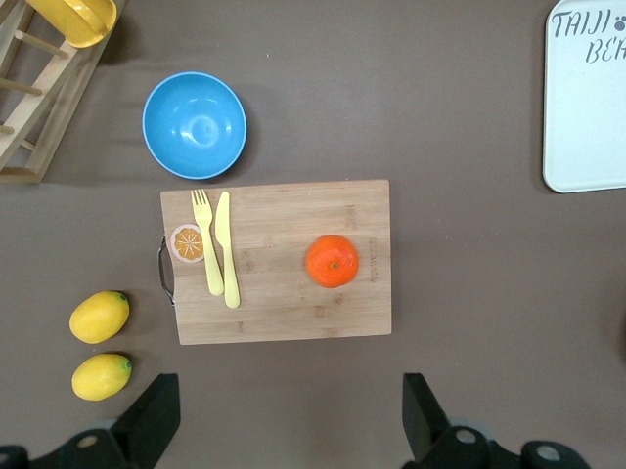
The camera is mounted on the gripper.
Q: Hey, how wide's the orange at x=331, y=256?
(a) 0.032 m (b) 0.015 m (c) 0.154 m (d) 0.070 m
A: (d)
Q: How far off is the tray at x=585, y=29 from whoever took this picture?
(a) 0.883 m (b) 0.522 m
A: (b)
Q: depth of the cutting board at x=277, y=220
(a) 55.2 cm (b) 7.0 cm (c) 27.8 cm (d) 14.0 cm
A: (a)
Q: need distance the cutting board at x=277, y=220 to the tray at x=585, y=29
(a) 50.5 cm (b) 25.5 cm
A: (a)
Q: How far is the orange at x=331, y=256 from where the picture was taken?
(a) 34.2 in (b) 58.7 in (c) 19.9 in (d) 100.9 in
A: (c)
